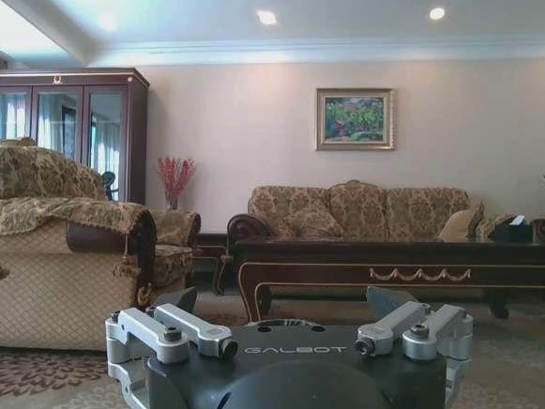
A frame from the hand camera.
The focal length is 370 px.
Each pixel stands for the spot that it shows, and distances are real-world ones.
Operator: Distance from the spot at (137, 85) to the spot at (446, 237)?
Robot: about 317.5 cm
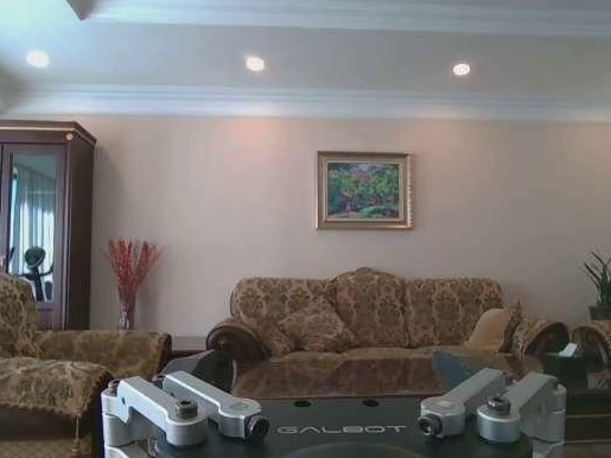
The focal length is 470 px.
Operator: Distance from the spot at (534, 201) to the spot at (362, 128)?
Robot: about 160.0 cm
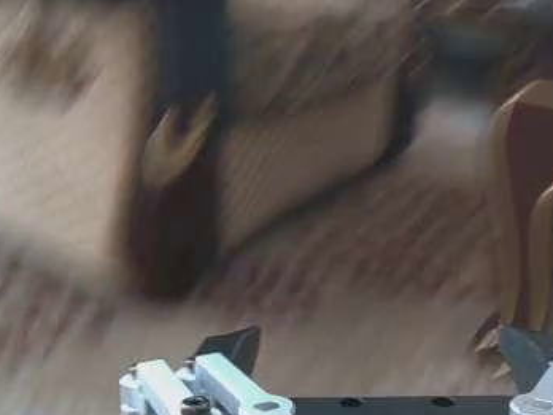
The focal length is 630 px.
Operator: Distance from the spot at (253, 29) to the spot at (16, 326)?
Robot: about 45.7 cm
